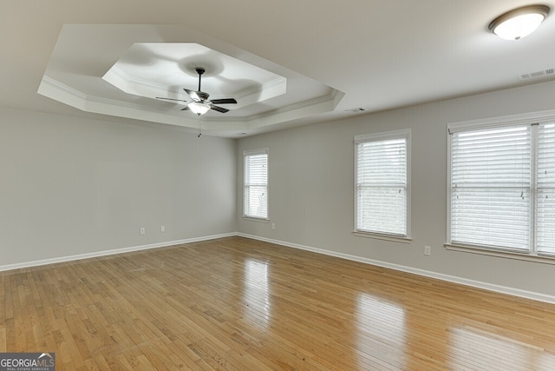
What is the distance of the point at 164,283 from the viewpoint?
12.8 ft

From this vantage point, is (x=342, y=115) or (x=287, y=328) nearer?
(x=287, y=328)

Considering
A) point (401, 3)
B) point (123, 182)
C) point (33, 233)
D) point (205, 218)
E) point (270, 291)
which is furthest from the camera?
point (205, 218)

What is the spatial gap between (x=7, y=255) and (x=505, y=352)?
21.5 ft

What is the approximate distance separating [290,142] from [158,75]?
10.00 ft

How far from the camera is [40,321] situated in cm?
276

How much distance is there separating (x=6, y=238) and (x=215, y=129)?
4029mm

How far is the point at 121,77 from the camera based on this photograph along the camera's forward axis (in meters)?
4.19

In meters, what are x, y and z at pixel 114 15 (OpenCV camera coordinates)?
(-1.19, -1.24, 2.05)

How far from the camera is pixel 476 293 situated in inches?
140

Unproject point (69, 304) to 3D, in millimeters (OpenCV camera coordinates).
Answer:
(-2354, 1346, 3182)

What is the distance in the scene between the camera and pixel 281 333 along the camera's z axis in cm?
258

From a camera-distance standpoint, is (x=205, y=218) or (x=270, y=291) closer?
(x=270, y=291)

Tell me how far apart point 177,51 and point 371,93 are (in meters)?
2.54

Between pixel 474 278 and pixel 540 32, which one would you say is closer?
pixel 540 32

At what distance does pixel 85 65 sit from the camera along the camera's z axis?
3.36 m

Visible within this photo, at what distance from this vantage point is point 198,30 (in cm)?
225

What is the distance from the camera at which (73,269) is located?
14.8 feet

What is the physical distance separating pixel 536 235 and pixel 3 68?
6.27 m

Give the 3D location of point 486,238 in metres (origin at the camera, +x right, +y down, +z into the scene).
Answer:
(2.78, 0.71, 3.74)

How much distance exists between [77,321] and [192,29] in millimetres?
2948

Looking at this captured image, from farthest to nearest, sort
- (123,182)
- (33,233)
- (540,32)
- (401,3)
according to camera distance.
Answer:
1. (123,182)
2. (33,233)
3. (540,32)
4. (401,3)

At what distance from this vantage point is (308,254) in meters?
5.59
